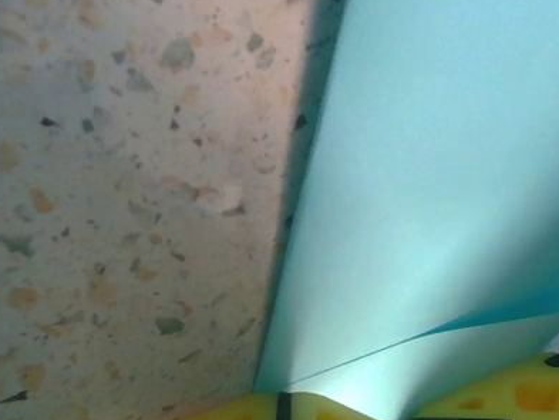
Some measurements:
(1) Checking: how far is the paper at (490, 118) from my camera right now? Round it.
Solution: Maybe 9 cm.
(2) Depth reading at pixel (177, 296)? Round it.
Solution: The depth is 7 cm.
(3) How much distance separates the camera from pixel (408, 100)? Round it.
Solution: Depth: 8 cm.
(4) Can you tell how far pixel (197, 392) is from the camera? Round it.
Solution: 8 cm.
(5) Say whether pixel (107, 256) is located less than 15 cm from the camera that shot this.
Solution: yes
(6) What distance separates pixel (276, 272) from the camera? Round it.
Solution: Its depth is about 8 cm.
(7) What's the camera depth reading for pixel (187, 339)? Round it.
Solution: Depth: 8 cm.
(8) Give the depth of pixel (396, 84) relative to the camera. Round it.
Solution: It's roughly 8 cm from the lens.
